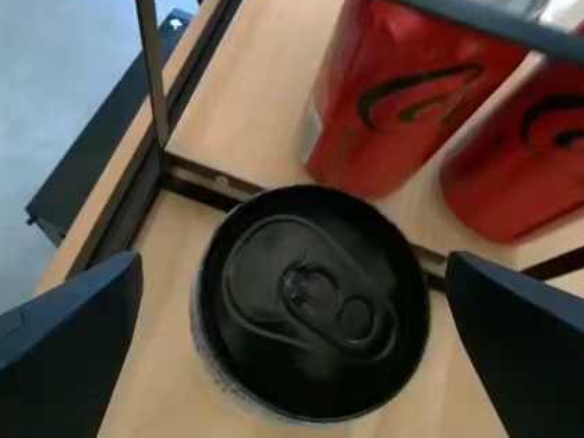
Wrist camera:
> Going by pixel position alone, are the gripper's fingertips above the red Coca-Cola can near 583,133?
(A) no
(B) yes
A
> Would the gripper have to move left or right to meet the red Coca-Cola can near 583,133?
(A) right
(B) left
A
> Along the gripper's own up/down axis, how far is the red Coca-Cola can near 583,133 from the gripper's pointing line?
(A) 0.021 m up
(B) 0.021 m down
A
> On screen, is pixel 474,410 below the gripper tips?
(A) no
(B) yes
B
